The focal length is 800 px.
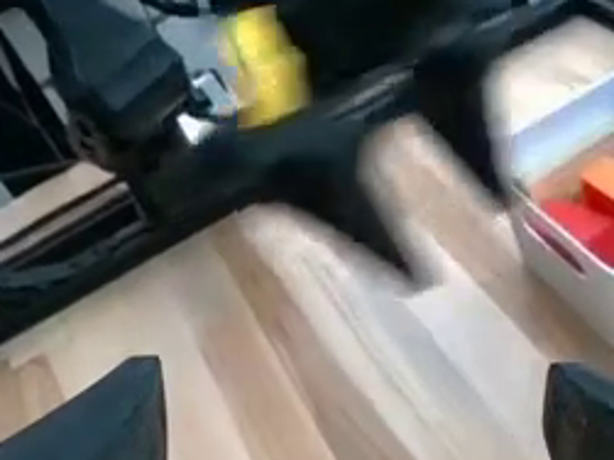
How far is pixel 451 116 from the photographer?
35.5 centimetres

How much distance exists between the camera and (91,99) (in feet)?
1.727

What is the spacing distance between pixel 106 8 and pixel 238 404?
27.8 centimetres

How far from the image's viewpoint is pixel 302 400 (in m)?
0.488

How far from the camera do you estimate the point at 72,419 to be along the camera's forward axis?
0.083 meters

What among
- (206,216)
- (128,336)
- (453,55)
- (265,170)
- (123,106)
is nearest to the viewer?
(265,170)

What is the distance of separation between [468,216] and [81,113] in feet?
0.897

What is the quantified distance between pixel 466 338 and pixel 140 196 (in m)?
0.288

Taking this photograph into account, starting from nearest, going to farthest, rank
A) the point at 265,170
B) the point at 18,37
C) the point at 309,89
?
the point at 265,170
the point at 309,89
the point at 18,37

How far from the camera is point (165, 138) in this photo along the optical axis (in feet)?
1.984

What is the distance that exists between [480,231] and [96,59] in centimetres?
28.2

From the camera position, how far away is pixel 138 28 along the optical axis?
21.51 inches

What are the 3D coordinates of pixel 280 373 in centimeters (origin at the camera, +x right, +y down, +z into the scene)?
(-1.8, 9.2, 50.9)

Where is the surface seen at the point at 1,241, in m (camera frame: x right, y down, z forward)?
(-0.274, 0.010, 0.703)

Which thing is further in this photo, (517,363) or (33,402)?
(33,402)

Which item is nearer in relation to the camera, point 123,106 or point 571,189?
point 571,189

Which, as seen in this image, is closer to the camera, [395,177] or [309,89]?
[309,89]

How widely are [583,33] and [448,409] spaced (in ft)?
1.177

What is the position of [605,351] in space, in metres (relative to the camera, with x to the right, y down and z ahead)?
(0.168, 0.069, 0.448)

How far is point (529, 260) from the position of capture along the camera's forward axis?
490 mm

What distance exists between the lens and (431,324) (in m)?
0.499

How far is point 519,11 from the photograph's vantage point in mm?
678

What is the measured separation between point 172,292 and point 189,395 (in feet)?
0.331
